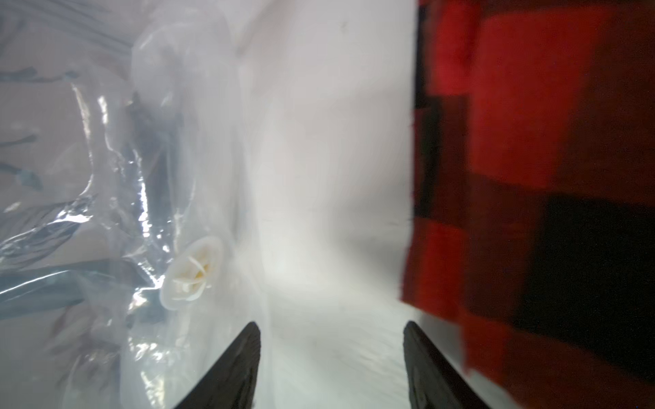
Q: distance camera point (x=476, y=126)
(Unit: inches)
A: 3 inches
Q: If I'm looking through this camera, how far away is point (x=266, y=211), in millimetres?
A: 170 millimetres
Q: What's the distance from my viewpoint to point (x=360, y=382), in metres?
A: 0.12 metres
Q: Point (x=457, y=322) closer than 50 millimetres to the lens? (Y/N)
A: N
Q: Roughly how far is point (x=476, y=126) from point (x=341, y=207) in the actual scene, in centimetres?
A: 7 centimetres
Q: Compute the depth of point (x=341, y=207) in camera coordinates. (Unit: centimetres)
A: 13 centimetres
